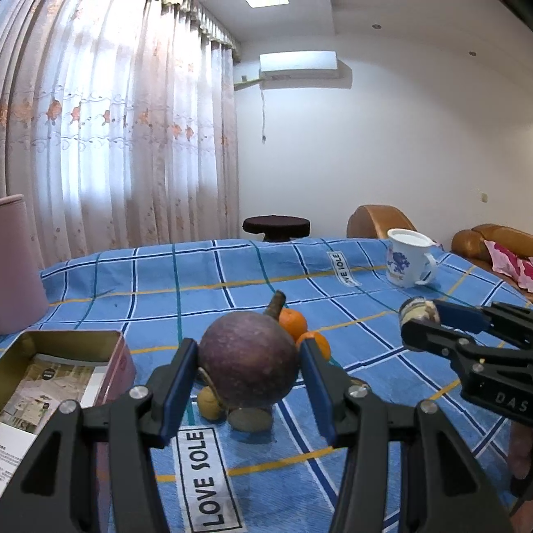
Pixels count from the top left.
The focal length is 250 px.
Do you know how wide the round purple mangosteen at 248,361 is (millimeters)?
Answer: 40
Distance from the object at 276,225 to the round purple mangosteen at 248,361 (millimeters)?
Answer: 2062
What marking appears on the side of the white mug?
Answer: A blue floral design.
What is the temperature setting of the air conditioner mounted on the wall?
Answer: The temperature setting of the air conditioner cannot be determined from the photo.
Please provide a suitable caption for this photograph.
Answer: A two-jawed black gripper is positioned around a round purple object above a table covered with a blue cloth.
